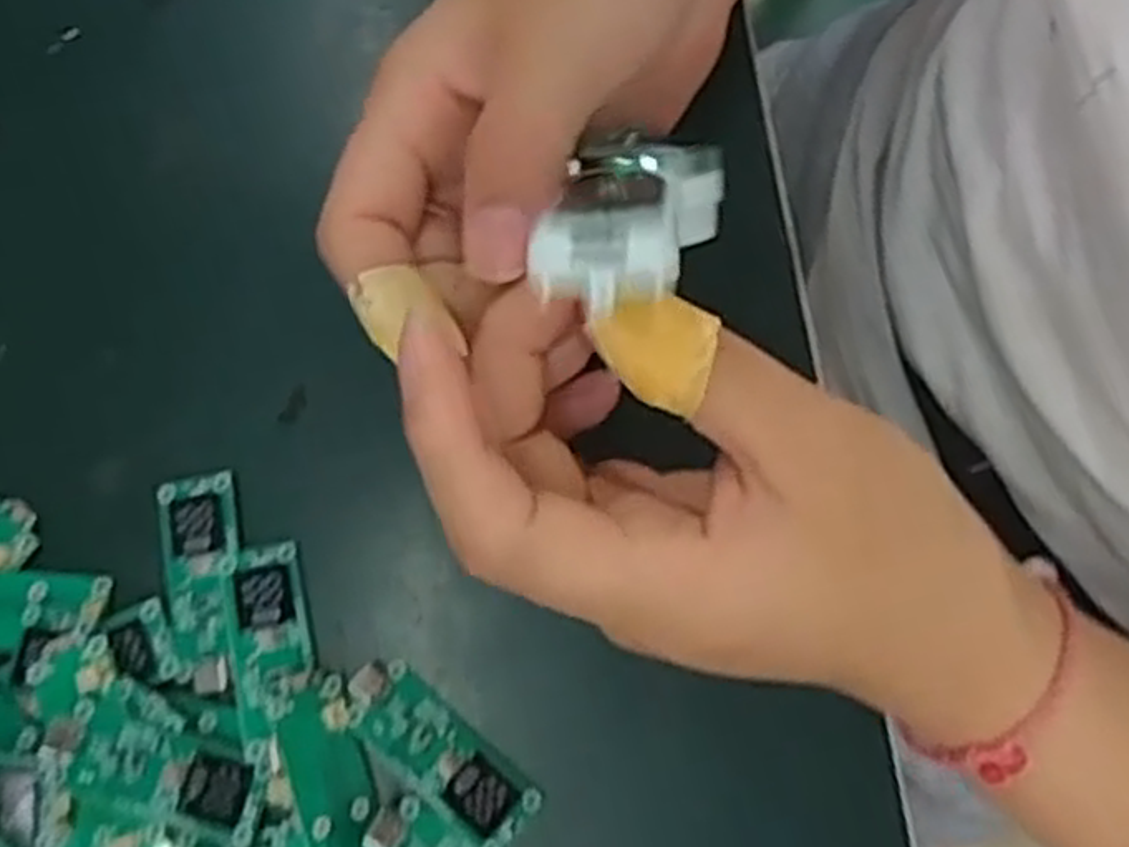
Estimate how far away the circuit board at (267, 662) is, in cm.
27.9
